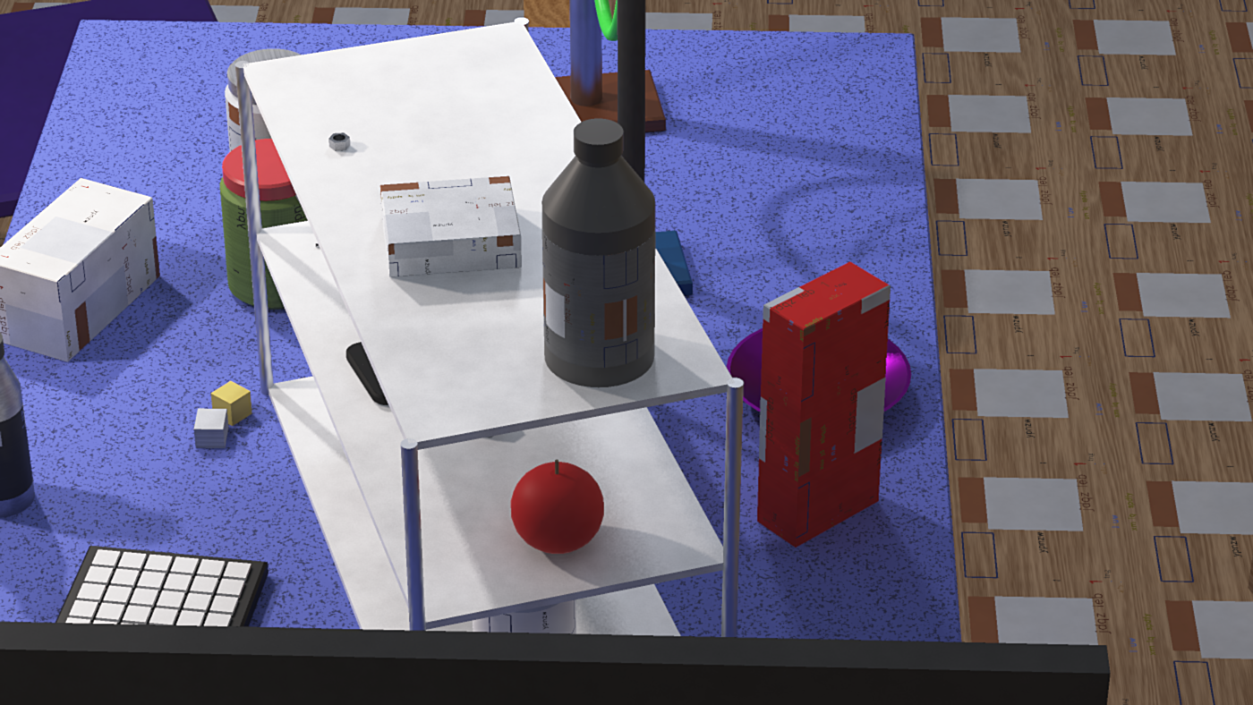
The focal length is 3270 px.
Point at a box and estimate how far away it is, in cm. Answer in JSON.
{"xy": [450, 226], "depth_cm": 211.9}
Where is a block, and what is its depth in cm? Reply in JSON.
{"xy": [233, 402], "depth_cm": 246.0}
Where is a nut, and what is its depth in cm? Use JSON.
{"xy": [339, 141], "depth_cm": 224.2}
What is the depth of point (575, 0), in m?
2.769
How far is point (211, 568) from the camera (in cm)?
230.3
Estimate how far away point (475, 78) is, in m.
2.325
